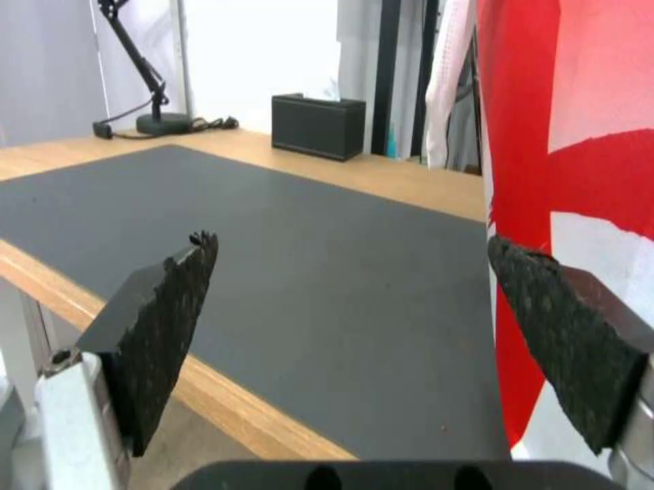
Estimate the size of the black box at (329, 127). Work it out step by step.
Physical size ≈ 22.3 cm
Opposite edges: (272, 121), (363, 132)
Size in the image = √((363 - 272)² + (132 - 121)²) = 92 px
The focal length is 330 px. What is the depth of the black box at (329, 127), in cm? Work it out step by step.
Depth = focal length · physical size / size in the image = 330 · 22.3 / 92 = 80.0 cm
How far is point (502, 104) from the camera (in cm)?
18.3
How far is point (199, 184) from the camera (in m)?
0.587
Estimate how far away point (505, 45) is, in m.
0.179
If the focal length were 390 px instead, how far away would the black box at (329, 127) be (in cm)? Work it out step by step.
Depth = focal length · physical size / size in the image = 390 · 22.3 / 92 = 94.5 cm
